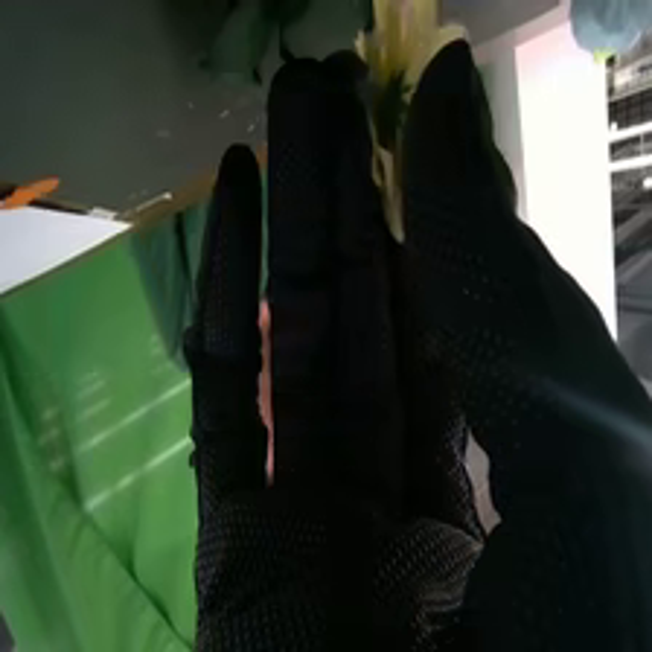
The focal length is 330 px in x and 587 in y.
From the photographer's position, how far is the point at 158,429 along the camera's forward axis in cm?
123.5

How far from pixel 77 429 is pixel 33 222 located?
1255 mm

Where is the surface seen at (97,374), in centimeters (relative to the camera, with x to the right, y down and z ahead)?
(-81.9, 10.0, 115.2)

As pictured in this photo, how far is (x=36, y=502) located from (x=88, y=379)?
27.4cm

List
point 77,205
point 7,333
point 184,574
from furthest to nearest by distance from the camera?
point 184,574, point 7,333, point 77,205

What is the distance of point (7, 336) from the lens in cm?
104.6

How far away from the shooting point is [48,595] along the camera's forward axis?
1125 mm

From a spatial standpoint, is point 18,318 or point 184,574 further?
point 184,574

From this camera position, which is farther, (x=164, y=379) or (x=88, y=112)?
(x=164, y=379)

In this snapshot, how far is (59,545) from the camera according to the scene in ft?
3.708

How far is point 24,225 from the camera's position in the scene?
15.1 cm

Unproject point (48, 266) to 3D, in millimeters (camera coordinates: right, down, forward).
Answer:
(-231, -27, 268)

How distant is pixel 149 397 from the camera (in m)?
1.219

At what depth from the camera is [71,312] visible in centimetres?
111.0

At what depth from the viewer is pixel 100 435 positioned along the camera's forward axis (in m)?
1.167

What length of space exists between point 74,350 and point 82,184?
1.240 m

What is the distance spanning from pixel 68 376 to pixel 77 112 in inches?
51.62
